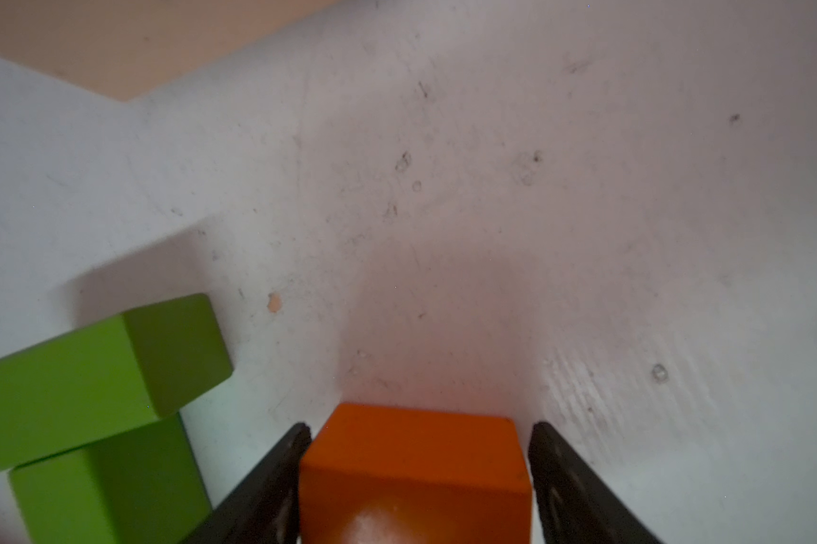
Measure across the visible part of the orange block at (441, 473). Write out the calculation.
Real size: about 5.6 cm
Opposite edges: (300, 473), (527, 473)
Size in pixels = 527 - 300 = 227 px
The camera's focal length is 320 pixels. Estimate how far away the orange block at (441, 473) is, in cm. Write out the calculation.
Distance = focal length * real size / size in pixels = 320 * 5.6 / 227 = 7.9 cm
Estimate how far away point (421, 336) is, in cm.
10.6
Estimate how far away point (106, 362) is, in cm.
8.7
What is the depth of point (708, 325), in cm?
9.6
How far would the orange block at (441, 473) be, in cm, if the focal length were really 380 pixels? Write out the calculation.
Distance = focal length * real size / size in pixels = 380 * 5.6 / 227 = 9.4 cm
